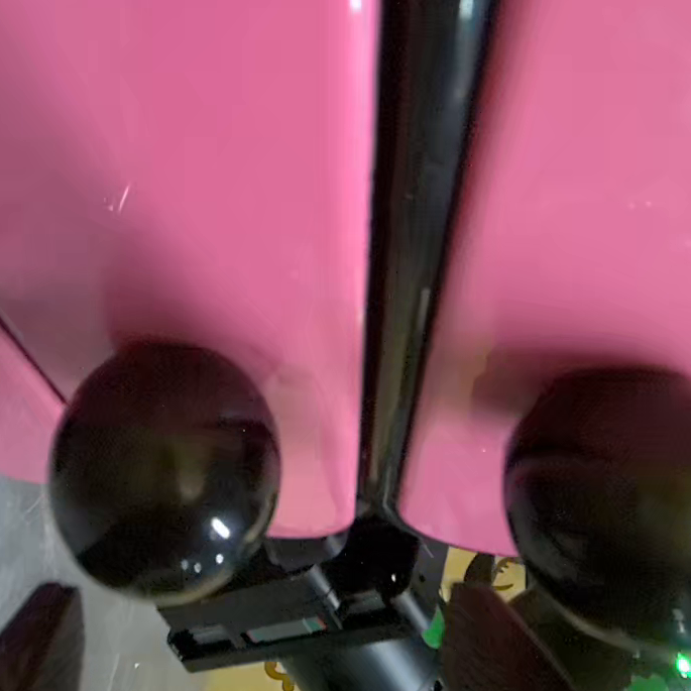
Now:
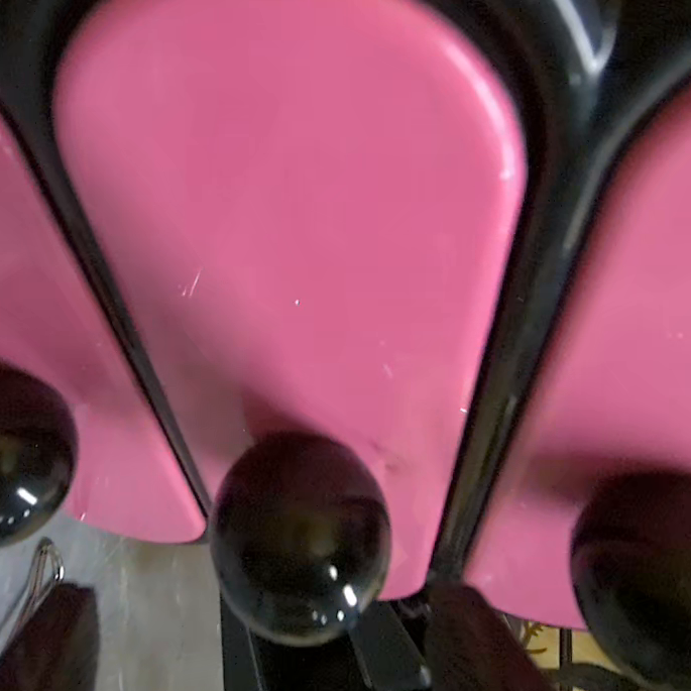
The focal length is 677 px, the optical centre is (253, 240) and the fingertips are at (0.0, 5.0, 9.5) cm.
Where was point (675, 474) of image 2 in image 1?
[633, 369]
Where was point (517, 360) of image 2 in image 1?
[428, 223]
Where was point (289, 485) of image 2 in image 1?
[142, 407]
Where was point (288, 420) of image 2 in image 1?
[152, 324]
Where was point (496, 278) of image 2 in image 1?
[370, 78]
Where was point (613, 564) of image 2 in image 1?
[558, 485]
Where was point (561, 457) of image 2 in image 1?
[492, 353]
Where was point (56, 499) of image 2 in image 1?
out of view
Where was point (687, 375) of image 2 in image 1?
[639, 232]
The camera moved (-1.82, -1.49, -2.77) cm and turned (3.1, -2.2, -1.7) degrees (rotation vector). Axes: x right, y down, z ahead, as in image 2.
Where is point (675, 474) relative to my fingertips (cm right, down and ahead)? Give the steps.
Match in image 1: (633, 369)
Lens distortion: small, but non-square pixels can throw off triangulation
Depth ≈ 10.0 cm
Right of the camera ≈ 6.2 cm
Down from the camera ≈ 3.2 cm
Offset = (right, down, depth) - fingertips = (6.2, 3.2, 10.0) - (0.0, 5.0, 9.5) = (6.2, -1.8, 0.5) cm
Between the fingers? no
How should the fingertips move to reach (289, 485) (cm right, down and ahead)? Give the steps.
Match in image 1: (142, 407)
Lens distortion: small
With the camera's turn undone = (142, 407) rotated by (-3.1, 2.2, 1.7) degrees = (162, 442)
Parallax in x = 162 - 289 = -127 px
Pixels from centre = 162 - 253 = -91 px
Depth = (focal length × move right - pixels from centre × move ahead) / parallax = (677 × (-1.82) - (-91) × (-2.77)) / (-127) = (-1232.14 - 252.07) / (-127) = -1484.21 / (-127) = 11.7 cm
Right of the camera ≈ 0.6 cm
Down from the camera ≈ 4.0 cm
Offset = (right, down, depth) - fingertips = (0.6, 4.0, 11.7) - (0.0, 5.0, 9.5) = (0.6, -1.0, 2.2) cm
Between the fingers? no
